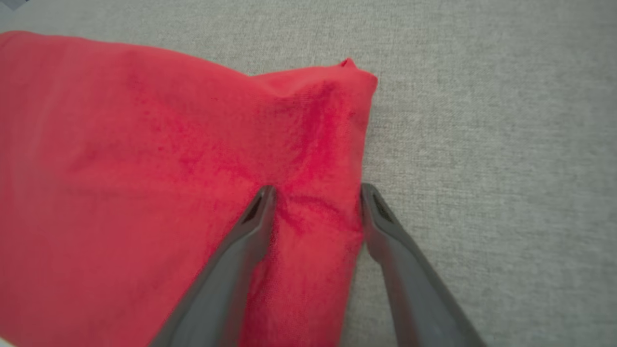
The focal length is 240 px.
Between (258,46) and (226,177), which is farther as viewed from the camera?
(258,46)

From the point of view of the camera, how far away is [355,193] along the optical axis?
0.097 metres

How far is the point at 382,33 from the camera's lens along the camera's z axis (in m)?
0.134

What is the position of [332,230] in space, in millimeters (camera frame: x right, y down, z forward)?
(10, 23, 96)

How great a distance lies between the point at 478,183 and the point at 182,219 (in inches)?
4.88

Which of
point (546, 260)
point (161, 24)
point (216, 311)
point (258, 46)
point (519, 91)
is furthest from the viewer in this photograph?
point (161, 24)

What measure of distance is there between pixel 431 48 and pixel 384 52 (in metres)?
0.024

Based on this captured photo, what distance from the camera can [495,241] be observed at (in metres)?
0.086

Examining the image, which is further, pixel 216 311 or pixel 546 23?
pixel 546 23

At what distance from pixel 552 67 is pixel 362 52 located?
0.091 m

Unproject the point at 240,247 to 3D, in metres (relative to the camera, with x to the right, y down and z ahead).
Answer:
(-0.021, 0.024, 0.075)

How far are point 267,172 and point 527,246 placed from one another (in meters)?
0.104

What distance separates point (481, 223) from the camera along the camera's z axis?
0.293ft

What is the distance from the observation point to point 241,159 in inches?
4.18

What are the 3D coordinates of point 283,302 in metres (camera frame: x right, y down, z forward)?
(-0.009, 0.049, 0.090)

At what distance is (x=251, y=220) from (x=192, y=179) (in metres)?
0.041

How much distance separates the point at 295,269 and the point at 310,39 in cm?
12.8

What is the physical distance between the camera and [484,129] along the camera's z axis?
4.01 inches

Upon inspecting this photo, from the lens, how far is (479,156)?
9.8cm

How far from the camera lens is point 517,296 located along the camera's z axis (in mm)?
79

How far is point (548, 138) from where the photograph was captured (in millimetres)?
96

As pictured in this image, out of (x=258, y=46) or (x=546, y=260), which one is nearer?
(x=546, y=260)

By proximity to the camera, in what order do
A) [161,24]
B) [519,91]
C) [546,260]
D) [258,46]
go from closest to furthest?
[546,260]
[519,91]
[258,46]
[161,24]
